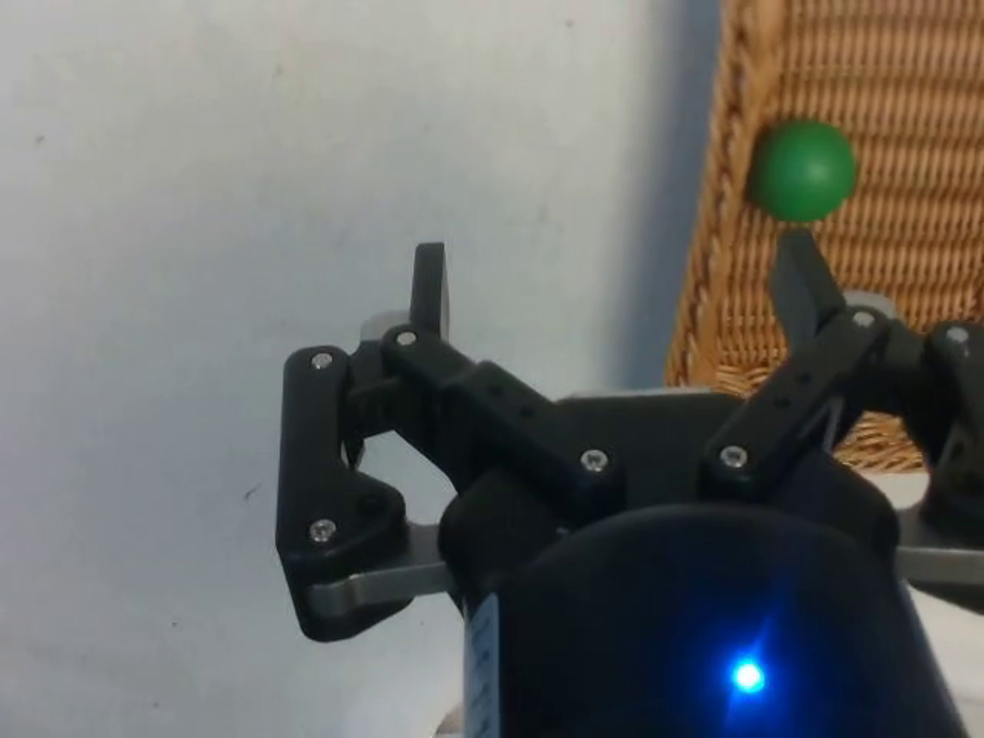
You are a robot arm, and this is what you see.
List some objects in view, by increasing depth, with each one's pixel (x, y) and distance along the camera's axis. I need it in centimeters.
- green ball: [803, 169]; 40.2 cm
- brown wicker basket: [903, 80]; 40.8 cm

